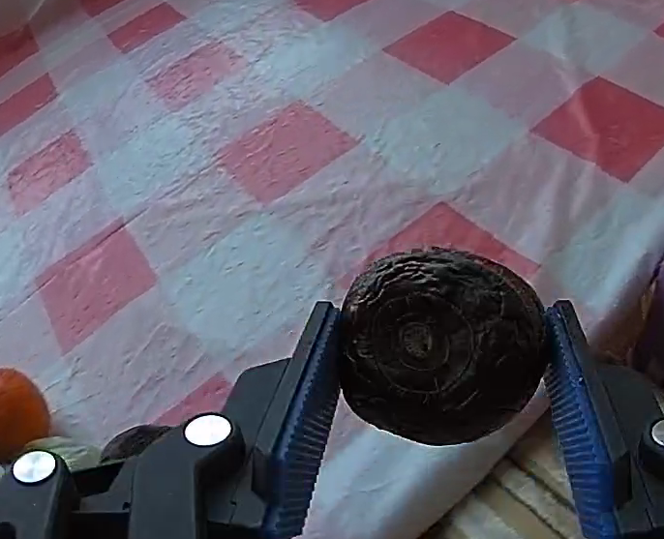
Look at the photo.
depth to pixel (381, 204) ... 25.1 centimeters
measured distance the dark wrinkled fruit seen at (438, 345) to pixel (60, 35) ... 49.3 centimeters
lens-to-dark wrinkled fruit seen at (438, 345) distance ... 10.9 centimeters
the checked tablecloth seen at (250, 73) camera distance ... 34.0 centimeters
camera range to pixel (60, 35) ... 46.5 centimeters
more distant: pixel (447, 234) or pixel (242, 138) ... pixel (242, 138)
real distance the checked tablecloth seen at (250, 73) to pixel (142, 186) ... 9.8 centimeters
